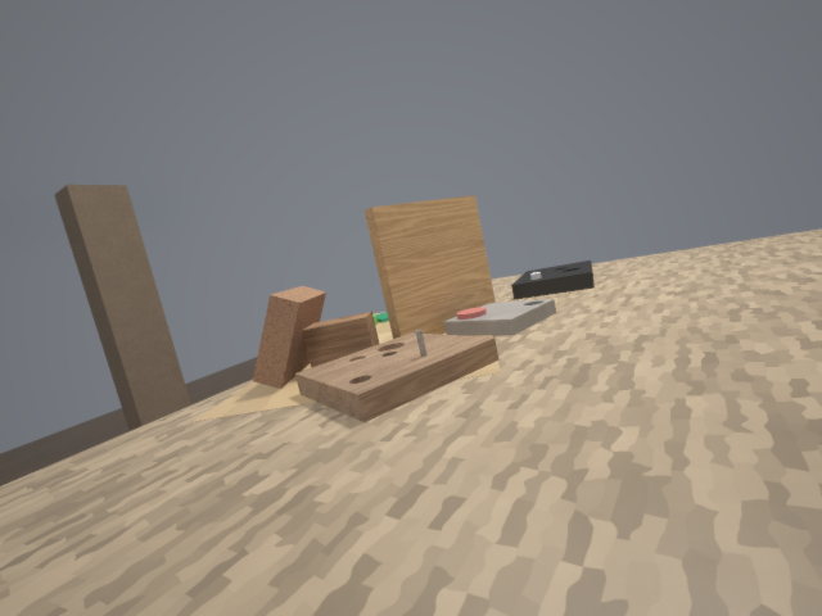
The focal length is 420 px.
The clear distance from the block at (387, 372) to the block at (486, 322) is 7.3 centimeters.
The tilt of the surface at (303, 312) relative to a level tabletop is 64 deg.
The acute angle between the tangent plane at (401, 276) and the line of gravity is 0 deg.
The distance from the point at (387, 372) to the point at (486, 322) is 21.5 centimeters.
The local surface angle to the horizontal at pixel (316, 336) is 90 deg.
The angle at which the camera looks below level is 7 deg.
